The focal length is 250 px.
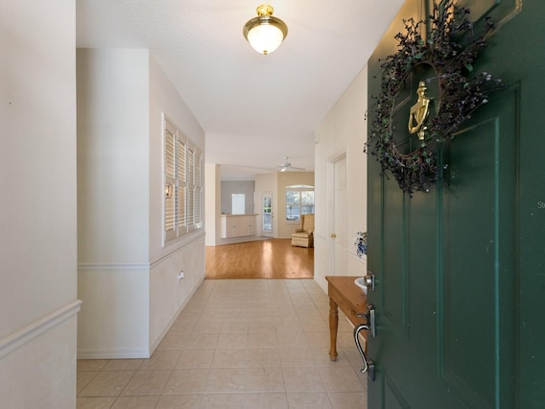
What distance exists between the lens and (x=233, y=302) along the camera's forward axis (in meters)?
3.56

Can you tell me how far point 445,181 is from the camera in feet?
2.35

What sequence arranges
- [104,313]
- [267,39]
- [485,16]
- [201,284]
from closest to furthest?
[485,16]
[267,39]
[104,313]
[201,284]

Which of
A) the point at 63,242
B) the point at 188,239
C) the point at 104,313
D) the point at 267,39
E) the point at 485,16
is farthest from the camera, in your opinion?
the point at 188,239

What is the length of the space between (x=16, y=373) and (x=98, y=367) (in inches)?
54.8

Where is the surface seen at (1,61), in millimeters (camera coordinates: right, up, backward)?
(-1040, 546, -943)

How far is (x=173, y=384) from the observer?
1.93 meters

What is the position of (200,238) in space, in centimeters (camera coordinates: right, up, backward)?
(-127, -60, -438)

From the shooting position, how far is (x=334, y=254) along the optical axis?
147 inches

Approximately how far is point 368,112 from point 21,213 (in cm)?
157

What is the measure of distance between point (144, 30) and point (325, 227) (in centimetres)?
327

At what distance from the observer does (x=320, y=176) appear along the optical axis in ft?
14.1

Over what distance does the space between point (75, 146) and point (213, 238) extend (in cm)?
718

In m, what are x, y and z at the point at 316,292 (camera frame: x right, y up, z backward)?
(0.68, -1.38, -3.99)

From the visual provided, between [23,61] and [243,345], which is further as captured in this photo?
[243,345]

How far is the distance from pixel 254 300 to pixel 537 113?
11.9ft

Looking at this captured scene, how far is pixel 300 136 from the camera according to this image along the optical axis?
507 cm

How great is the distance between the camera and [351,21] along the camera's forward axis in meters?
1.90

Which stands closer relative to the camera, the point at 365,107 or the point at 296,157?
the point at 365,107

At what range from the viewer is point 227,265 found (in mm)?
5812

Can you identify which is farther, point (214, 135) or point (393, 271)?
point (214, 135)

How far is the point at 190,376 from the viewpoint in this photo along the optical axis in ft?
6.62

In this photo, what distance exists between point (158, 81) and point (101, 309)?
222 centimetres
